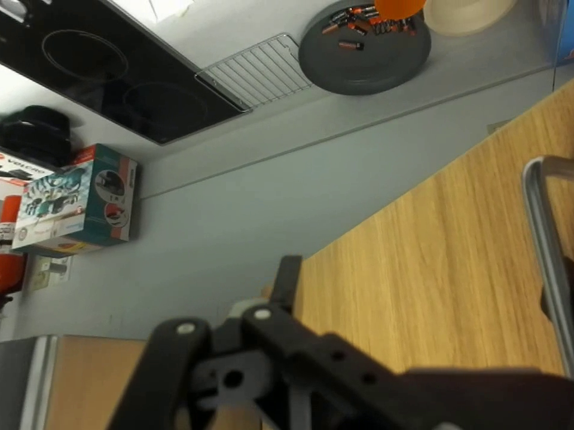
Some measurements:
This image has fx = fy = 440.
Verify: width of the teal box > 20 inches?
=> No.
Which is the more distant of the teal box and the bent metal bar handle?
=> Given the teal box and the bent metal bar handle, the farther one from the lens is the teal box.
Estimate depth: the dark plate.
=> The dark plate is at a depth of 35.5 inches.
